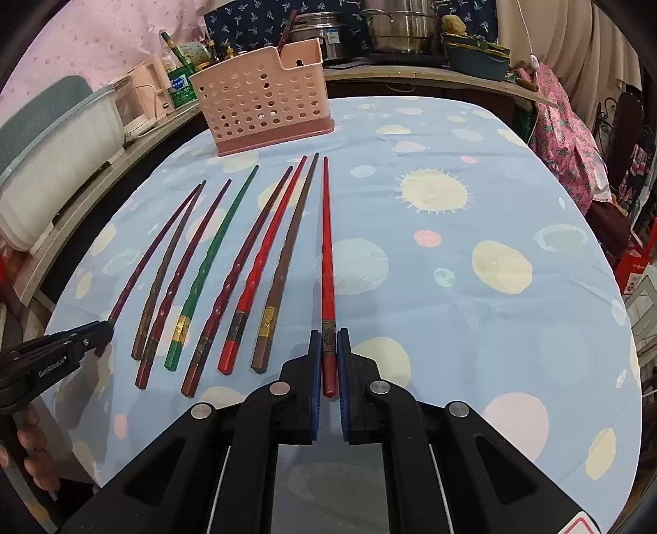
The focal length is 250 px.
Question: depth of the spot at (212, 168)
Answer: Depth: 12.4 in.

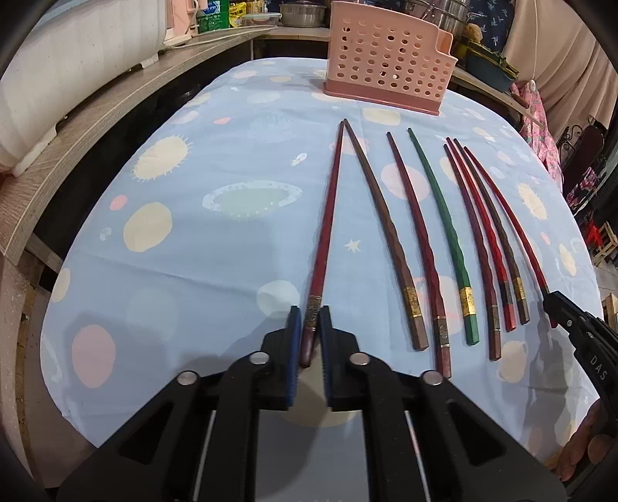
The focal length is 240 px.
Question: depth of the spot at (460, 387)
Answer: Depth: 4.2 in.

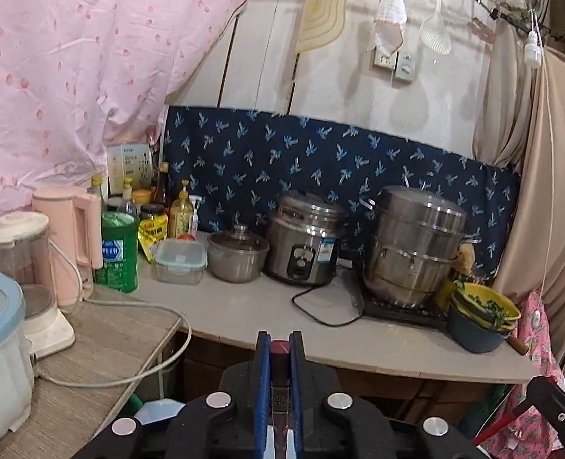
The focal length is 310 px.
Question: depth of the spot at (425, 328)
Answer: Depth: 32.7 in.

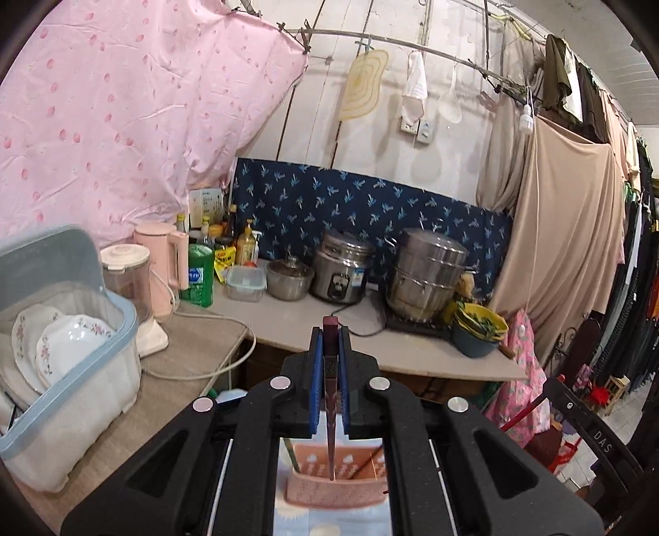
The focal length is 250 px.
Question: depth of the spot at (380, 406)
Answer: Depth: 2.6 in.

